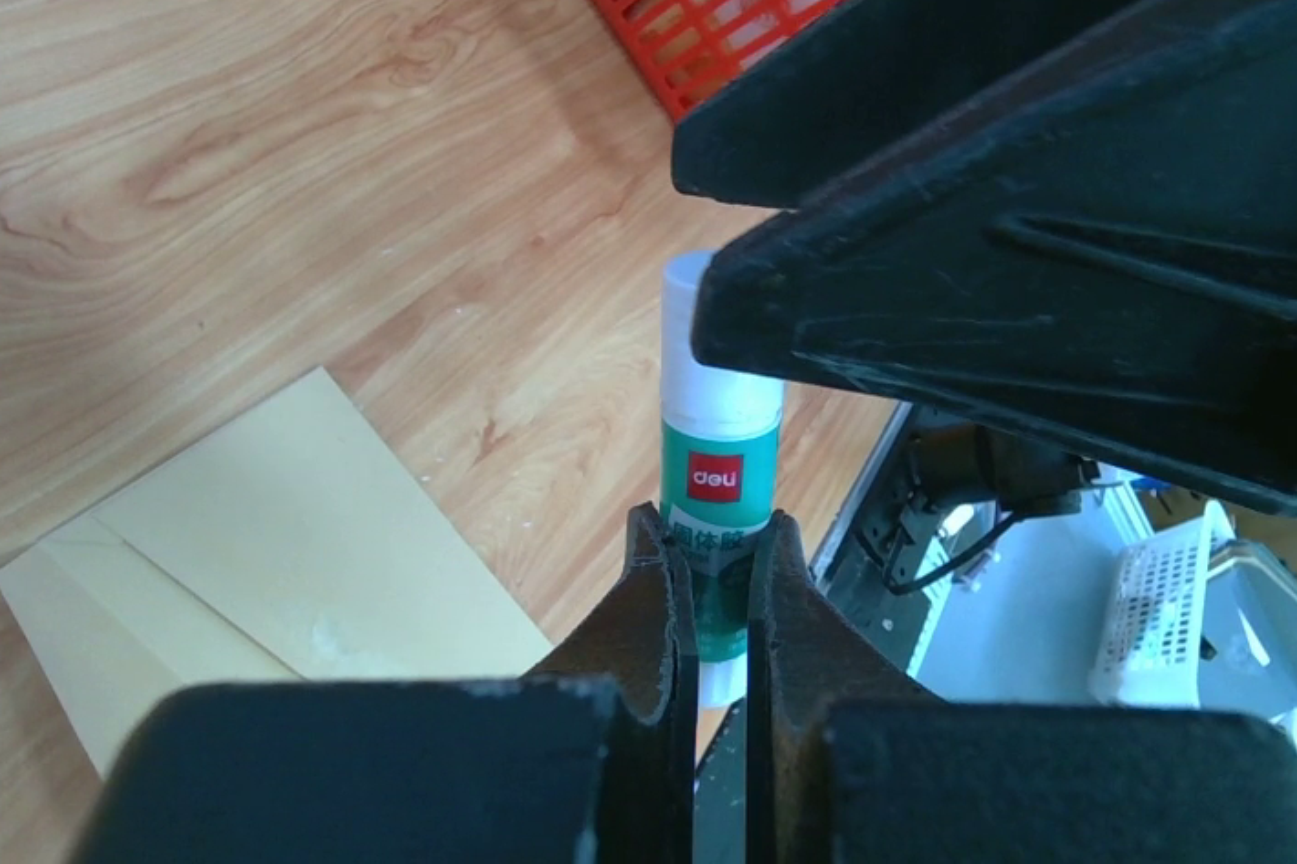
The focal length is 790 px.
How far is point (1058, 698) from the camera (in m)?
0.715
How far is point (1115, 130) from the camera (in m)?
0.077
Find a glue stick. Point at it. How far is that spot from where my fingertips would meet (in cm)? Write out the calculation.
Where the fingertips would meet: at (724, 526), depth ≈ 14.9 cm
Glue stick: at (720, 406), depth ≈ 11.6 cm
Forward = object depth − fingertip depth = 11.6 − 14.9 = -3.3 cm
Right of the fingertips ≈ 0.0 cm
Down from the fingertips ≈ -2.1 cm
Distance = √(forward² + right² + down²) = √((-3.3)² + 0.0² + (-2.1)²) = 3.9 cm
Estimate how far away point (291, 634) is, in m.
0.300
